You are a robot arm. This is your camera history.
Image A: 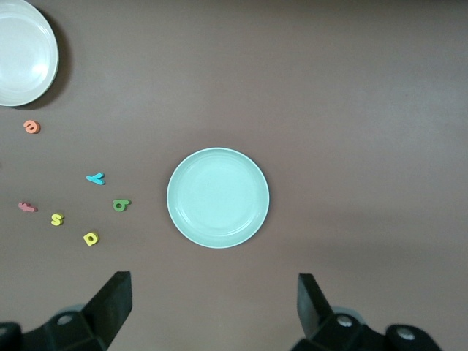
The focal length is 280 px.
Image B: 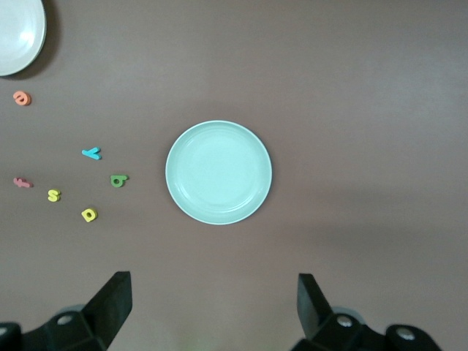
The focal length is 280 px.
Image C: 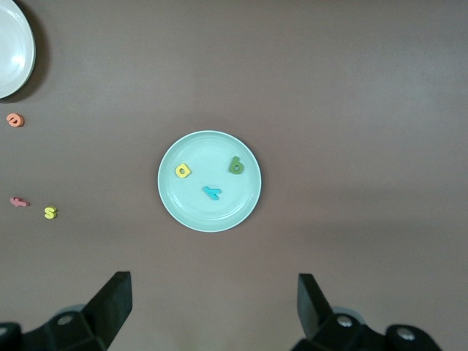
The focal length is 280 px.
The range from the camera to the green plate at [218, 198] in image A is 56.6 cm.
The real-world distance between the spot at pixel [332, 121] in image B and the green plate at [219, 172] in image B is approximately 23.1 cm.
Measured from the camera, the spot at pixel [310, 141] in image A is 55.0 cm away.
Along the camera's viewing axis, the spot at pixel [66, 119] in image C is 55.2 cm out.
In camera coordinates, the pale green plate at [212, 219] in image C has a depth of 57.1 cm.
